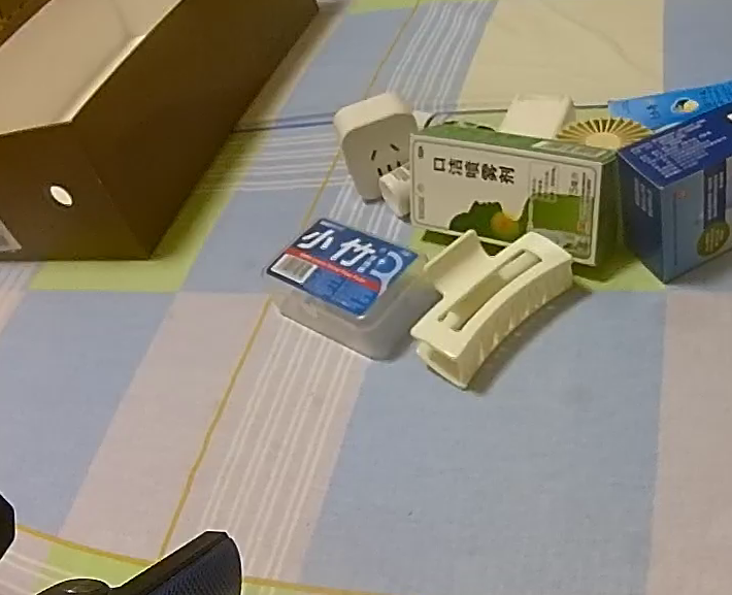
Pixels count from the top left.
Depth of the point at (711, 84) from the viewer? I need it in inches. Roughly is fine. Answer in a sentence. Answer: The point at (711, 84) has a depth from the camera of 19 in.
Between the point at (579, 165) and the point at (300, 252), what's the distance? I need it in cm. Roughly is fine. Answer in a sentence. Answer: The 3D distance between the point at (579, 165) and the point at (300, 252) comes to 16 cm.
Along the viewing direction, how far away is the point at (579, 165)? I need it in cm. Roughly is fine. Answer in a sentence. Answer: Seen from the camera, the point at (579, 165) lies at a depth of 37 cm.
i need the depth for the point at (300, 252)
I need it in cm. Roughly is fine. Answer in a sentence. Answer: The point at (300, 252) sits 43 cm from the camera.
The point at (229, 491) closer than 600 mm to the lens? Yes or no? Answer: yes
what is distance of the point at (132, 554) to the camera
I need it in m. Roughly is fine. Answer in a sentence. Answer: In this image, the depth of the point at (132, 554) is roughly 0.36 m.
